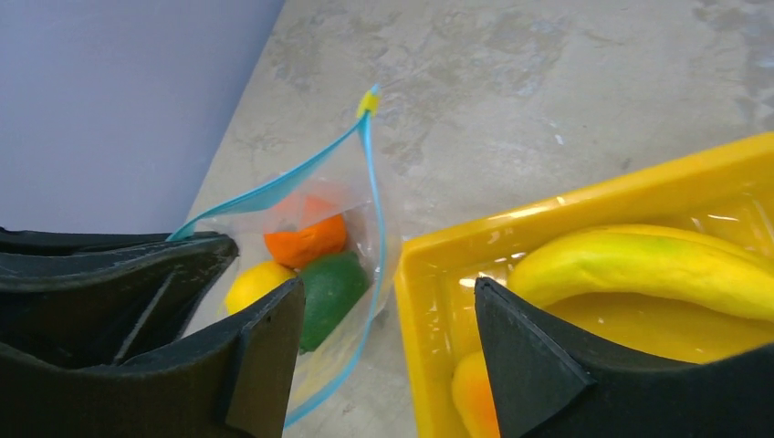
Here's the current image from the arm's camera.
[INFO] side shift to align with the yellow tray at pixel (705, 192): Right: 7.4in
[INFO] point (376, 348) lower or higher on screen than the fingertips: Lower
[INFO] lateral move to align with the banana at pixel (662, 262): Right: 5.6in
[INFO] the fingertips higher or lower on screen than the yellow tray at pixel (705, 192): Lower
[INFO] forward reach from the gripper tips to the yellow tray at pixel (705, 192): 3.6in
